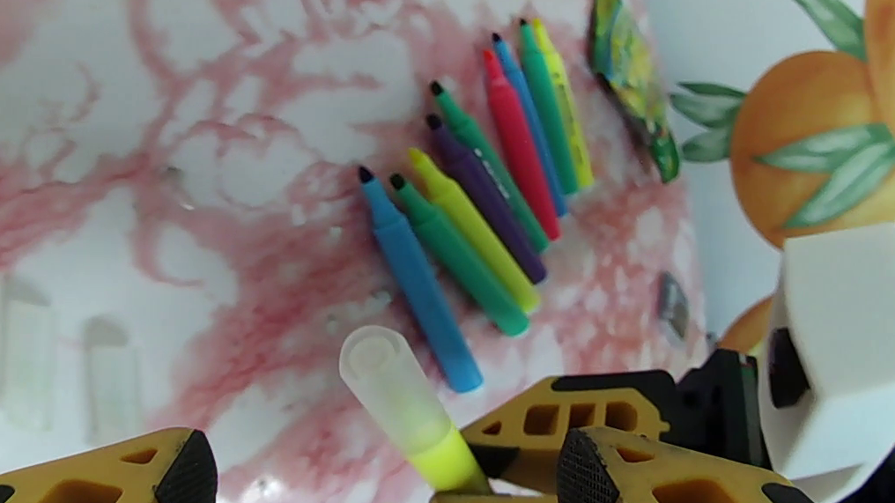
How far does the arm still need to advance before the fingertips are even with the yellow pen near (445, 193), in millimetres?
About 178 mm.

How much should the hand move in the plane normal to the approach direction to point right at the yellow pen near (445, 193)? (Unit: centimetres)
Go 4.2 cm right and 5.4 cm down.

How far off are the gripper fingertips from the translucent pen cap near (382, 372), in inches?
roughly 1.2 in

